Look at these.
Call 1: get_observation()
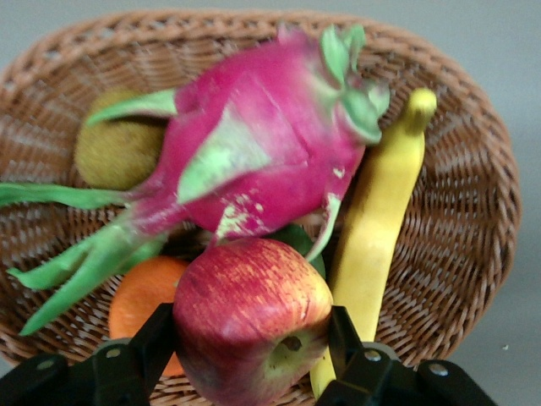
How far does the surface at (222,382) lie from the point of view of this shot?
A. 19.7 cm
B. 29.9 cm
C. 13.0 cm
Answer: C
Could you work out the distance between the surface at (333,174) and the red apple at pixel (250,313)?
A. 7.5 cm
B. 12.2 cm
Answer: A
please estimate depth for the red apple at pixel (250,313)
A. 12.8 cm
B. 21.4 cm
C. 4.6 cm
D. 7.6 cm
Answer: A
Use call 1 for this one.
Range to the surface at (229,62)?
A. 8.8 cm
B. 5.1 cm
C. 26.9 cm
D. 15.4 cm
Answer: D
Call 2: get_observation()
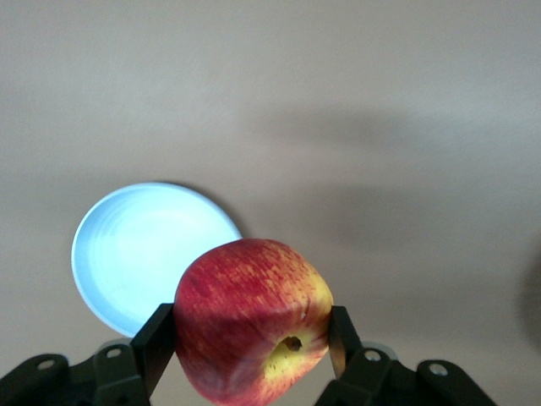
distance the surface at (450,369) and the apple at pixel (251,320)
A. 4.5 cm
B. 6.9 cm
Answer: B
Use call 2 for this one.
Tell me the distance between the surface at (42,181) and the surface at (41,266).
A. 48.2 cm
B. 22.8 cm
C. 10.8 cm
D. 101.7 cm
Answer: C
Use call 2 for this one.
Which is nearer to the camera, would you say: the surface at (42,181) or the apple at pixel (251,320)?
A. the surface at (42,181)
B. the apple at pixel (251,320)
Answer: B
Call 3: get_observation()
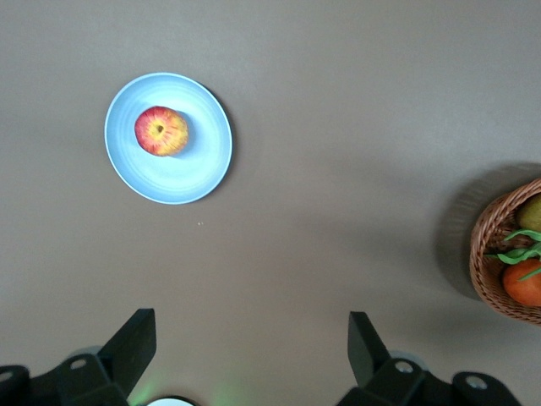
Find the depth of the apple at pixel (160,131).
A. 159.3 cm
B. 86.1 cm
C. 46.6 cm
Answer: C
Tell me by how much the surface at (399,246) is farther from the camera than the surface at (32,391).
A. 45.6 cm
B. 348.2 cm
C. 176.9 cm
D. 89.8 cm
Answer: A
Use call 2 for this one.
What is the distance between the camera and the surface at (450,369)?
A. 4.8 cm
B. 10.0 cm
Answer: B
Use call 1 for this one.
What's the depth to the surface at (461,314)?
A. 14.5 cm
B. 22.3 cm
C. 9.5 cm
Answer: B
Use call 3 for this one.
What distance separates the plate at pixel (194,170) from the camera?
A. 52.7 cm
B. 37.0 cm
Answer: A
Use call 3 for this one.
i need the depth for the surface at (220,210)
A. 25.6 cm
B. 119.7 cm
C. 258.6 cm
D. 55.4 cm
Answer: D
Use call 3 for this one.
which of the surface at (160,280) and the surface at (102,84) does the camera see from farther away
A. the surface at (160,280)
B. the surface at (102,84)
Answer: A
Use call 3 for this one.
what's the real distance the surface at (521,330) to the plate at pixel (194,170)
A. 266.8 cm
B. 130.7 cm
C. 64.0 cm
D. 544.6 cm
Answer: C
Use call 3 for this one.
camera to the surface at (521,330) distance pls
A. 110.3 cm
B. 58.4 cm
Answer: B
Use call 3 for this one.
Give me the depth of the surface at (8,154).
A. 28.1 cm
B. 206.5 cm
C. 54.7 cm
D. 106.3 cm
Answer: C
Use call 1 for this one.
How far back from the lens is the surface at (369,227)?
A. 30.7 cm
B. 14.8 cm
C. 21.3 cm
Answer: C
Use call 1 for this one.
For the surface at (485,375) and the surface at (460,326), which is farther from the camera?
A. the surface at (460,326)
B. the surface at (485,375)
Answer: B
